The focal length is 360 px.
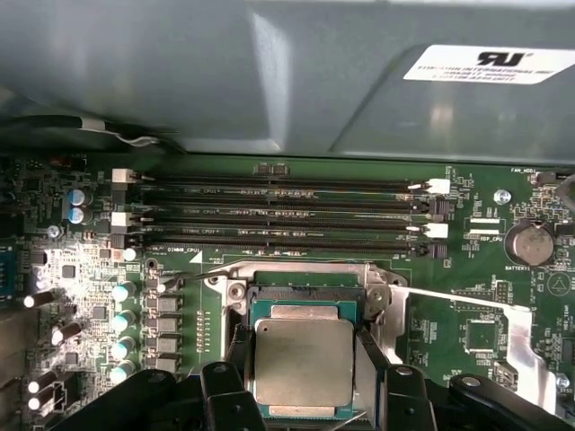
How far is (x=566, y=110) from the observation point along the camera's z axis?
0.10 meters

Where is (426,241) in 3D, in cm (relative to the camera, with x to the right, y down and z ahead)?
(6.8, 0.9, 17.3)

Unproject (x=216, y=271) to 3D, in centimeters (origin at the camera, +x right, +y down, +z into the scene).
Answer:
(-3.5, 2.5, 18.0)

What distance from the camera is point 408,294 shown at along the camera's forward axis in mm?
170

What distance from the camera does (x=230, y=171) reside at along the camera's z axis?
182 millimetres

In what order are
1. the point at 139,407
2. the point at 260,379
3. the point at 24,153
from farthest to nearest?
the point at 24,153, the point at 260,379, the point at 139,407

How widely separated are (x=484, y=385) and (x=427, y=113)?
8.1 centimetres

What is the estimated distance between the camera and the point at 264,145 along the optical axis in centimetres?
17.2

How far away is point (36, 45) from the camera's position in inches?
3.06

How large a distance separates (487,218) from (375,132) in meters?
0.09

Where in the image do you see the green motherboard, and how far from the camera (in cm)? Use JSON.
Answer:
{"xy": [472, 338], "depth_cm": 18.4}

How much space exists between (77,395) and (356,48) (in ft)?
0.69

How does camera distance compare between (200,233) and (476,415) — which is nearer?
(476,415)

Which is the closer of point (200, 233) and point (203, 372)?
point (203, 372)

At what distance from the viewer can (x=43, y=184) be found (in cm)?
18.2

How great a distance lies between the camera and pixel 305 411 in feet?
0.50

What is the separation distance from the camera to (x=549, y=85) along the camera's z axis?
80 mm

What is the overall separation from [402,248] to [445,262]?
2.5cm
